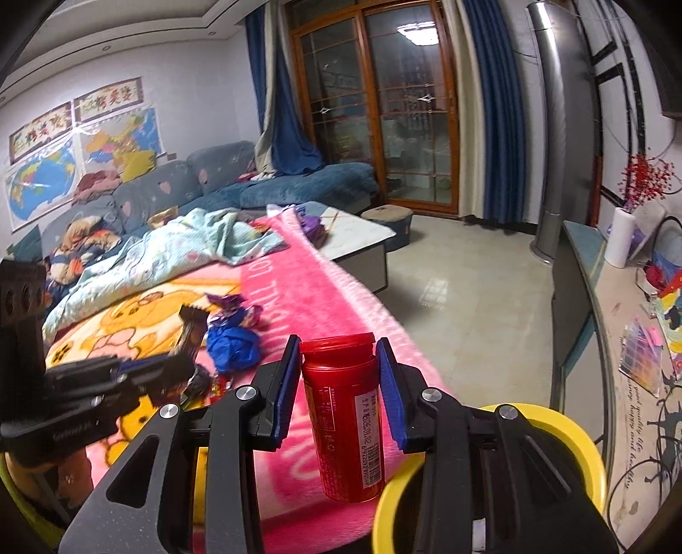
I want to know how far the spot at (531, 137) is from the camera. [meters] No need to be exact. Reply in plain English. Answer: 1.3 metres.
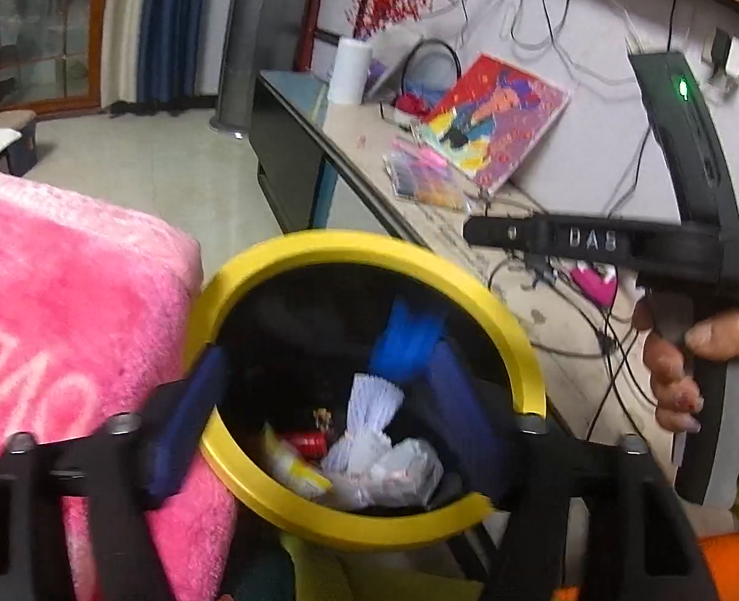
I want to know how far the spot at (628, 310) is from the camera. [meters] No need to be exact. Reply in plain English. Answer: 0.6 metres.
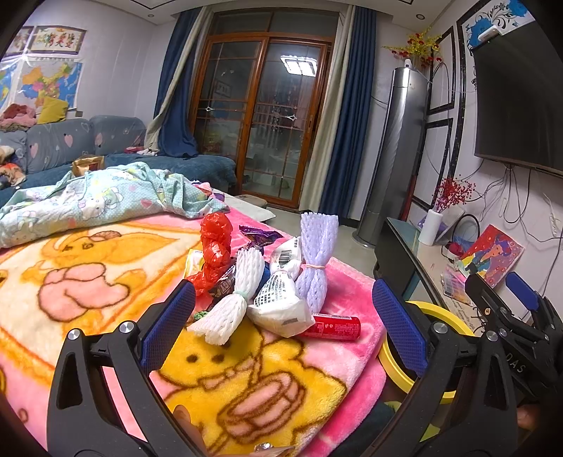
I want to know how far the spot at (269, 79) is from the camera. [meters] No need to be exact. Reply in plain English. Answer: 2.3 metres.
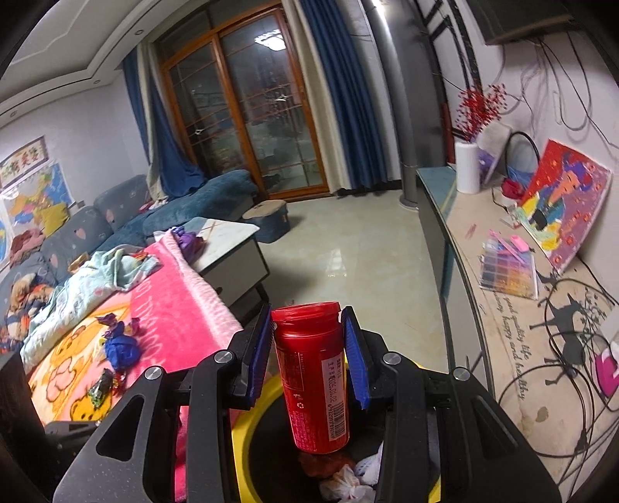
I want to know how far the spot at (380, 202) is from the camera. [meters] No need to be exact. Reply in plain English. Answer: 1.9 metres.
